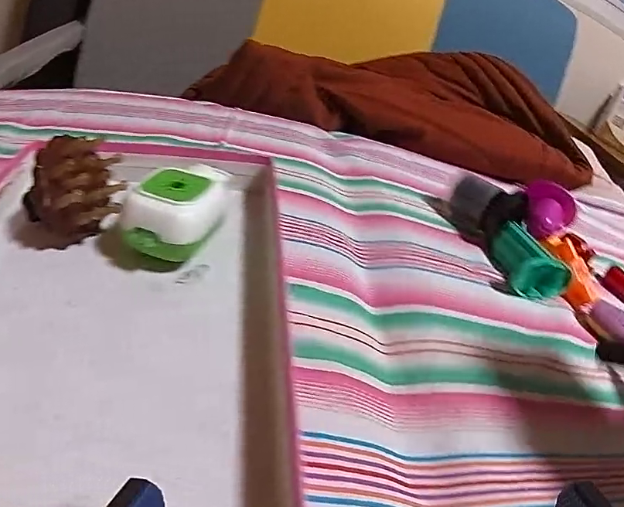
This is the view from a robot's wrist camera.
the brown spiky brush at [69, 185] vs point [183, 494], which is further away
The brown spiky brush at [69, 185].
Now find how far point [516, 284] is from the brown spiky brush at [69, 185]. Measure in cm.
31.2 centimetres.
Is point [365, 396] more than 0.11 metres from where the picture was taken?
Yes.
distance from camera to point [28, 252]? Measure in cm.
25.0 centimetres.
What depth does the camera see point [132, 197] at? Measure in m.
0.241 metres.
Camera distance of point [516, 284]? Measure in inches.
13.3 inches.
